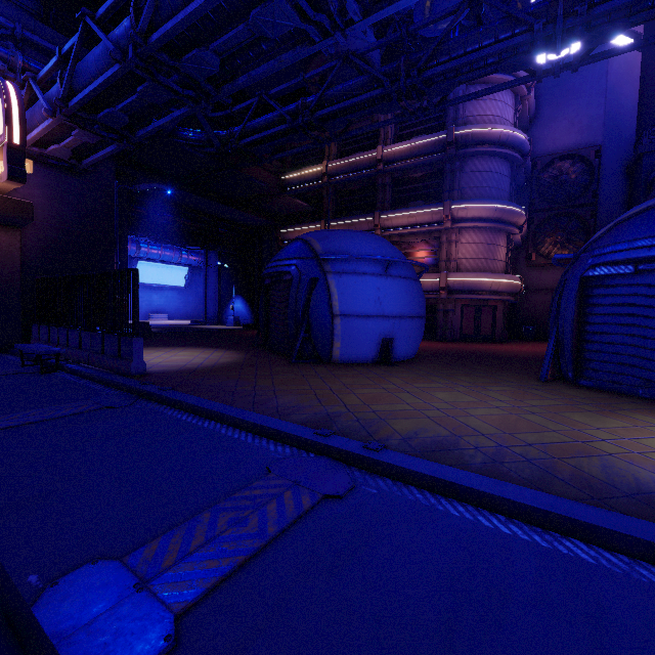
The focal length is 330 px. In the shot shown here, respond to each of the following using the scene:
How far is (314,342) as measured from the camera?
456 inches

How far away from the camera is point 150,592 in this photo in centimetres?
222

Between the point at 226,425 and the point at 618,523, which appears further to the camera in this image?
the point at 226,425

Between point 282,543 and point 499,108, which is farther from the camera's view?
point 499,108

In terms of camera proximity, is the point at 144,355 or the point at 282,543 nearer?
the point at 282,543

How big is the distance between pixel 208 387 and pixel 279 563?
562cm

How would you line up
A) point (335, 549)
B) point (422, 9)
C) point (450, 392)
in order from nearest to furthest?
point (335, 549) → point (450, 392) → point (422, 9)

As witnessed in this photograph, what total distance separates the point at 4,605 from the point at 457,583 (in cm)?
273

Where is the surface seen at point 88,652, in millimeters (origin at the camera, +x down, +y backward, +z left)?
(1813, -1827, 1333)

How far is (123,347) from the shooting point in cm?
880

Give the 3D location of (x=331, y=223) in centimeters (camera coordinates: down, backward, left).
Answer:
(-844, -2659, -29)

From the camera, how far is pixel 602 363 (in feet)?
28.3

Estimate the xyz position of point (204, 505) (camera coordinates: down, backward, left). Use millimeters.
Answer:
(1772, -3268, 1230)

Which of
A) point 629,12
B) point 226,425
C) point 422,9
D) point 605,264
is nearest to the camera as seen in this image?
point 226,425

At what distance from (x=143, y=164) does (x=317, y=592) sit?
74.6 ft

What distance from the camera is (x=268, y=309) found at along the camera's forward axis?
1532 centimetres

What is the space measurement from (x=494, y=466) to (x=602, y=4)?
13.6 meters

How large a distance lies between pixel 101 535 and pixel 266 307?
13140 mm

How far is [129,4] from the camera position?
1064 inches

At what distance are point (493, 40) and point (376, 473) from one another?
1449cm

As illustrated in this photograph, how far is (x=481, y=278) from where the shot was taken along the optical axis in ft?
69.3

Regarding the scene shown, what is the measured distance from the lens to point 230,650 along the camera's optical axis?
1891mm

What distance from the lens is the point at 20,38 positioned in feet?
44.9
